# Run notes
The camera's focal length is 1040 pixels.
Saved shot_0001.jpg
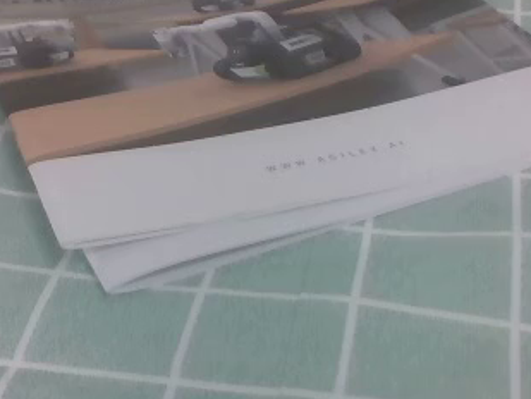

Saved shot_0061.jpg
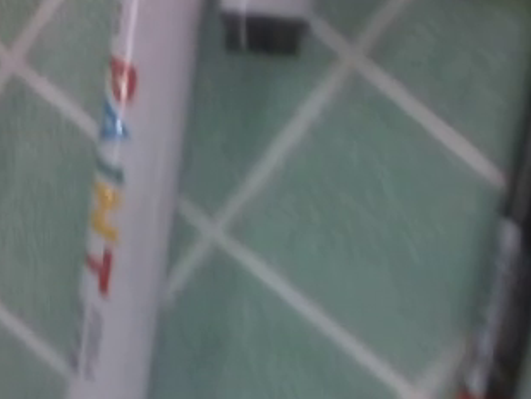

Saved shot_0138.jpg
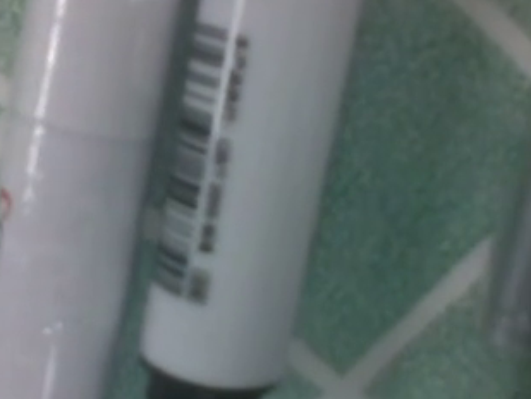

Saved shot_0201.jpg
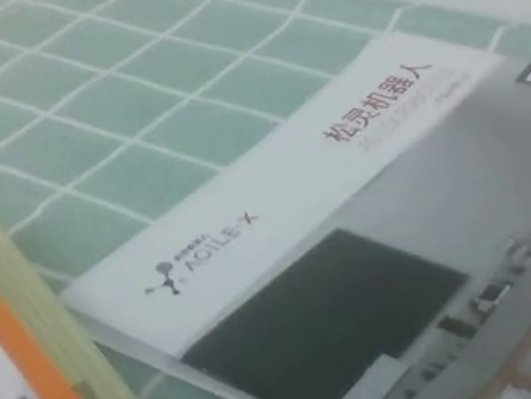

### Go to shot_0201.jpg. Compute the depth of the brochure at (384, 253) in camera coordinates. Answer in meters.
0.330 metres

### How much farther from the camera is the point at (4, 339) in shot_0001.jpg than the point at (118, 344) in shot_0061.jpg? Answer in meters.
0.123 metres

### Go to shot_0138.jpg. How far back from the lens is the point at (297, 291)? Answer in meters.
0.108 metres

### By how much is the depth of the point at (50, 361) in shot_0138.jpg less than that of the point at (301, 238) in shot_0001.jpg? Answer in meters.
0.236 metres

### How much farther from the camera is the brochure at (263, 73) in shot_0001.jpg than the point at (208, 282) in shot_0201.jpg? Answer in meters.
0.095 metres

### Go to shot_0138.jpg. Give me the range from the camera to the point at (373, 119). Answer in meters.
0.114 metres

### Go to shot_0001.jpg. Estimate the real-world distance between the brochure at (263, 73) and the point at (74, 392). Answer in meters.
0.174 metres

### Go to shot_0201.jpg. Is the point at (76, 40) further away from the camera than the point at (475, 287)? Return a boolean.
true

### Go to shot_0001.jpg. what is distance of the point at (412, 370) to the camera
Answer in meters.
0.297 metres

